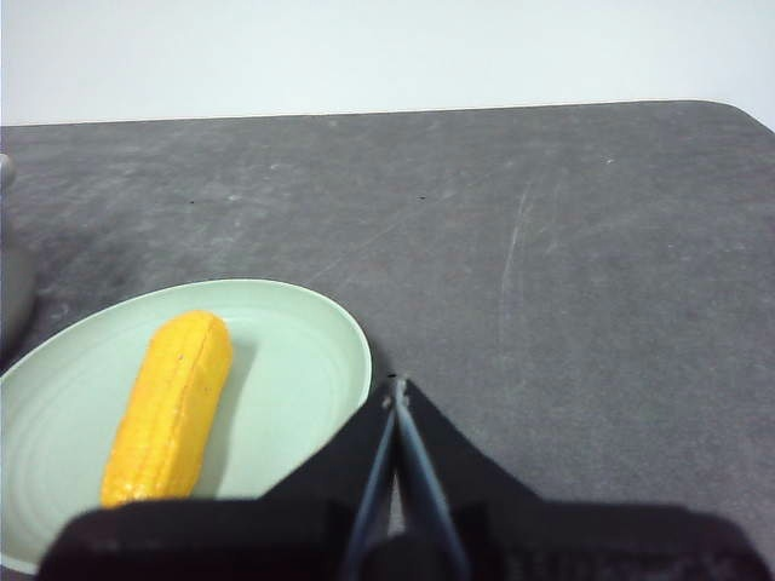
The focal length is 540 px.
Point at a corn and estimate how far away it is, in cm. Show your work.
Pixel: (171, 406)
Edge pixels: (129, 401), (211, 425)
Size in the image = √((211 − 129)² + (425 − 401)²) = 85 px
Actual size ≈ 3.9 cm
Depth = focal length × actual size / size in the image = 540 × 3.9 / 85 = 24.8 cm
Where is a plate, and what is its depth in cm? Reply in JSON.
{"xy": [304, 364], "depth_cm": 31.9}
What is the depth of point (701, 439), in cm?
26.3
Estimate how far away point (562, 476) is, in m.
0.251
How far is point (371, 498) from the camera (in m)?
0.089
